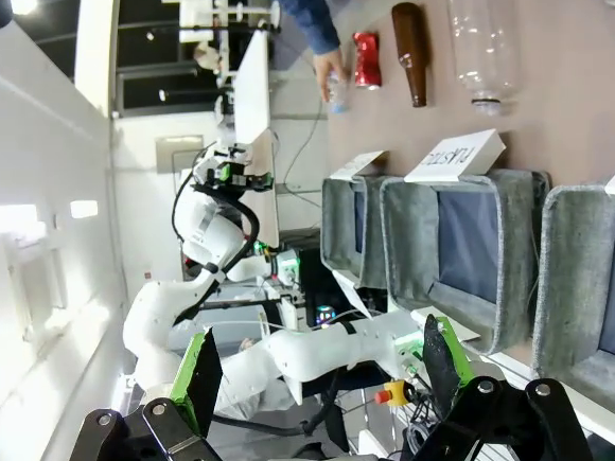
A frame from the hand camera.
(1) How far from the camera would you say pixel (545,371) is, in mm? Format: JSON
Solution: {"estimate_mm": 345}
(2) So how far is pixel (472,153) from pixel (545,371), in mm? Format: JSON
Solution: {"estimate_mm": 279}
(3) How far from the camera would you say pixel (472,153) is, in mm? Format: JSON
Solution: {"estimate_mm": 458}
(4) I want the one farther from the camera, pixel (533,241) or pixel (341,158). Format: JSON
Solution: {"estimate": "pixel (341,158)"}
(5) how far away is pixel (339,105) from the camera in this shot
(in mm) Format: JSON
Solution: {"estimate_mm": 1001}
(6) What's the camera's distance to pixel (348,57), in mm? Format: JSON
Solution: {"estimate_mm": 923}
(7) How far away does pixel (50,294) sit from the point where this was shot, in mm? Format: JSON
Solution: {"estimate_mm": 2549}
